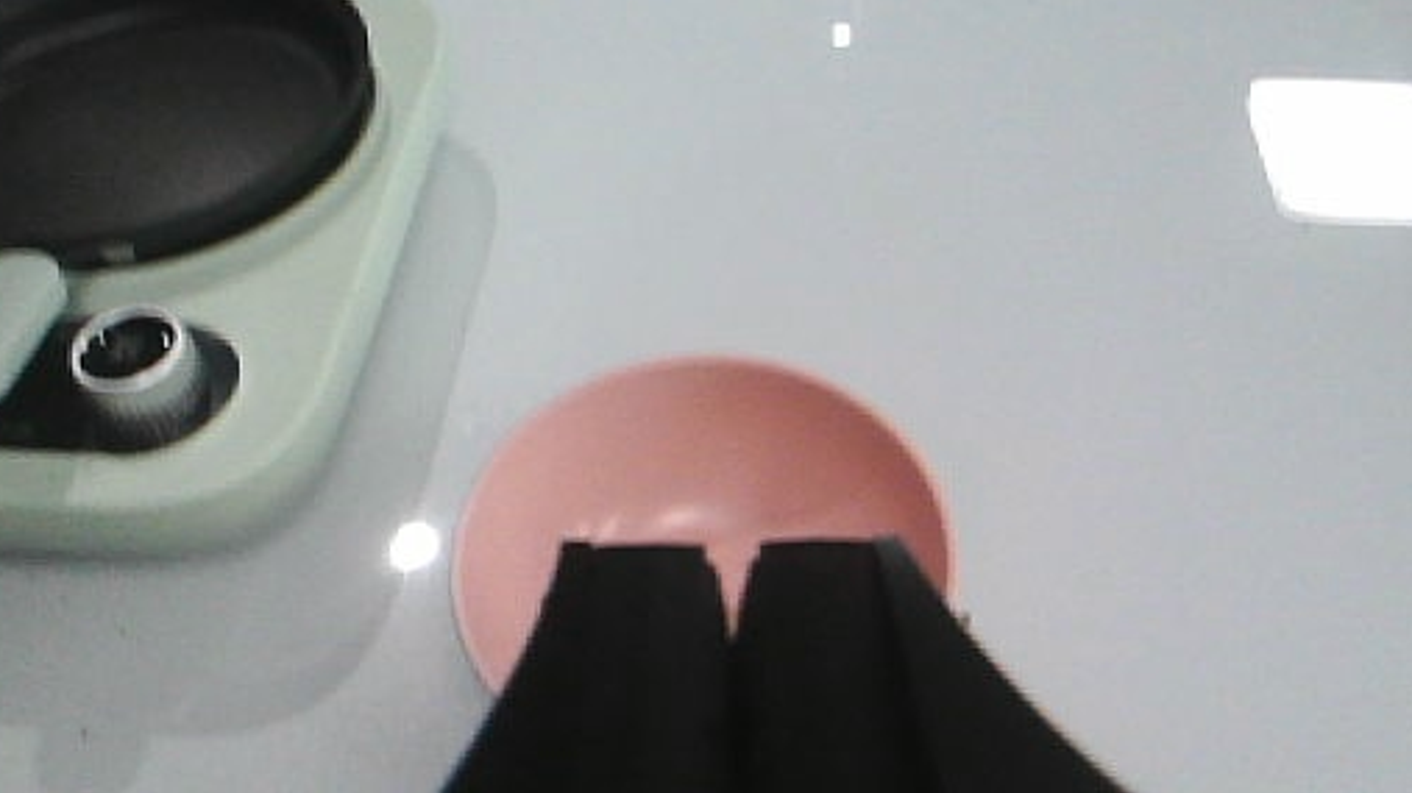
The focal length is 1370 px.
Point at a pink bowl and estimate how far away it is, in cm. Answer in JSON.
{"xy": [725, 457], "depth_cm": 42.2}
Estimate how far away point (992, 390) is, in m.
0.479
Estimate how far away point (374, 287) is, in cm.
45.2
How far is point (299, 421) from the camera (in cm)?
40.0
